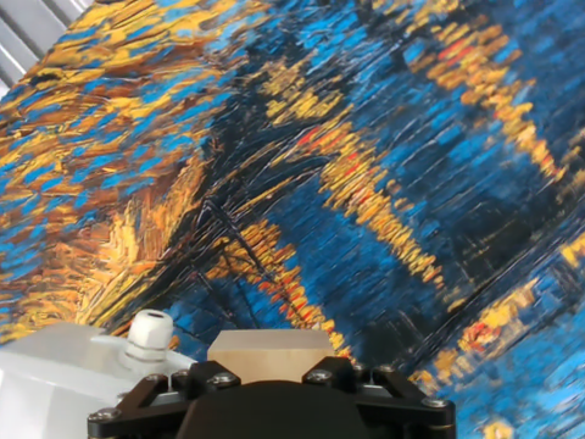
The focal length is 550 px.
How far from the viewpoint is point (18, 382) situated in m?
0.37

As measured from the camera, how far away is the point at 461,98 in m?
0.51

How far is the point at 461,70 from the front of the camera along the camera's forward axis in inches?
19.92

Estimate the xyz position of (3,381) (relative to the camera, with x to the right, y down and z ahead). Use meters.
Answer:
(-0.183, 0.103, 0.346)

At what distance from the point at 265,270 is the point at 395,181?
14.7cm

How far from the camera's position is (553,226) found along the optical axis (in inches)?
20.02

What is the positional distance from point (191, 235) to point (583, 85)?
14.92 inches

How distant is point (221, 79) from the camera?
20.27 inches

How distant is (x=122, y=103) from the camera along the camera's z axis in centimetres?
51.9

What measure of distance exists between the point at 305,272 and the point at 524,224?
203 mm

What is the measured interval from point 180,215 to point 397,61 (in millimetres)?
246

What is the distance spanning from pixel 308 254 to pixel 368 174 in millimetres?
92

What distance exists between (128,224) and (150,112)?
109mm

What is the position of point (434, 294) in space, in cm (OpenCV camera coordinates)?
(13.1, 6.8, 51.5)

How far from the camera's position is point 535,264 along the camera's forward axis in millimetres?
511

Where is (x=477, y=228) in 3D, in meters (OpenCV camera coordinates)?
(0.169, 0.007, 0.512)

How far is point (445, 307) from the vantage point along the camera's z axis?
51.4cm

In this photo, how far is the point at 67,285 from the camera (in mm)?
531
